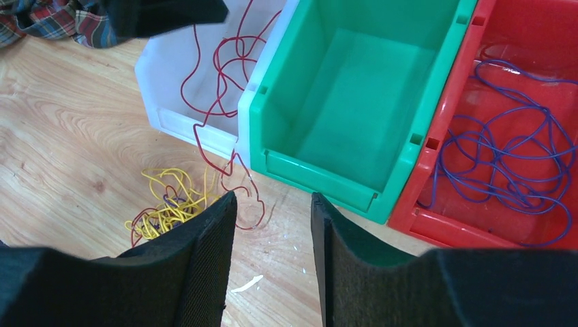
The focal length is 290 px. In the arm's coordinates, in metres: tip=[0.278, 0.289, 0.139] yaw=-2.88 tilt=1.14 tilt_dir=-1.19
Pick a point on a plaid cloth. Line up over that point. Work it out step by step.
Plaid cloth: pixel (53, 20)
Where the gripper would land: (313, 217)
Offset right in the picture ≈ -0.323 m
Offset up in the picture ≈ 0.251 m
Picture right, in the arm's axes = (cos(yaw), sin(yaw)) = (cos(-2.88), sin(-2.88)) = (-0.966, -0.259)
Picture up, in the arm's axes = (-sin(yaw), cos(yaw)) = (0.259, -0.966)
Move = offset right × picture right + offset up × picture up = -0.323 × (-0.966, -0.259) + 0.251 × (0.259, -0.966) = (0.377, -0.159) m
Target = tip + move = (0.278, 0.289) + (0.377, -0.159) = (0.655, 0.130) m
Distance to move = √(0.377² + (-0.159)²) = 0.409 m
Lined up before the move (within 0.02 m)? 0.409 ≥ 0.02, so no
